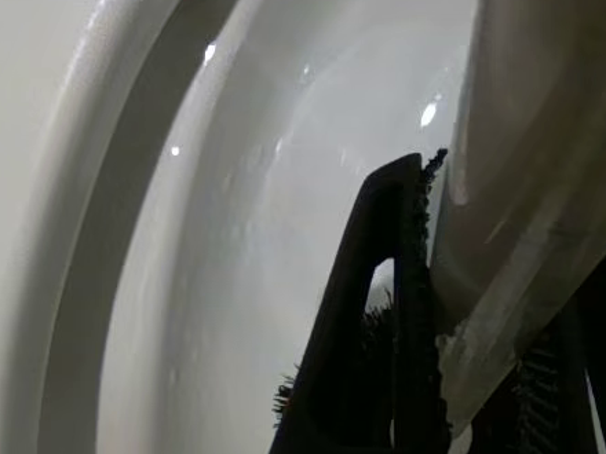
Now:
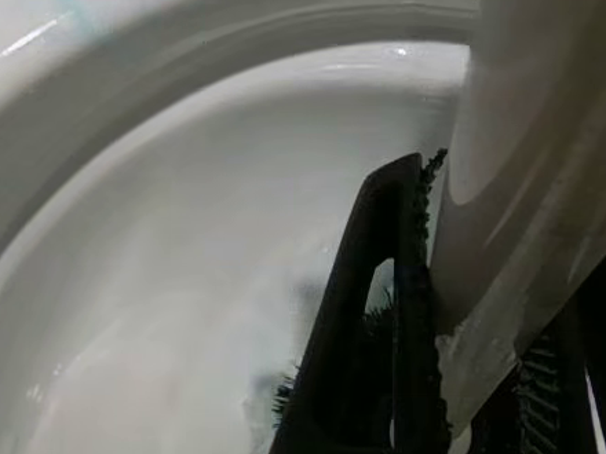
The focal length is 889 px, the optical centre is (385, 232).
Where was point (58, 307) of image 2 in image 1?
[315, 15]
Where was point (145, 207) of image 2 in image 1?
out of view
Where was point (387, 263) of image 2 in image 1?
on the gripper
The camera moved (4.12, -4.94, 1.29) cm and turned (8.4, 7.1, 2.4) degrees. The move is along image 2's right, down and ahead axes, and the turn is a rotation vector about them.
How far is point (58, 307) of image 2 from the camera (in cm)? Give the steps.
In image 1: (315, 15)
Lens distortion: small
With the camera's turn undone = (315, 15) rotated by (-8.4, -7.1, -2.4) degrees = (199, 152)
Shift in y = 152 - 307 = -155 px
Pixels from centre = 152 - 232 = -80 px
Depth = (focal length * move down - pixels from centre * move ahead) / shift = (889 * (-4.94) - (-80) * 1.29) / (-155) = (-4391.66 - (-103.2)) / (-155) = -4288.46 / (-155) = 27.7 cm
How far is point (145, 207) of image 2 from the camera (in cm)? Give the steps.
In image 1: out of view, so can't triangulate
Depth ≈ 27.5 cm
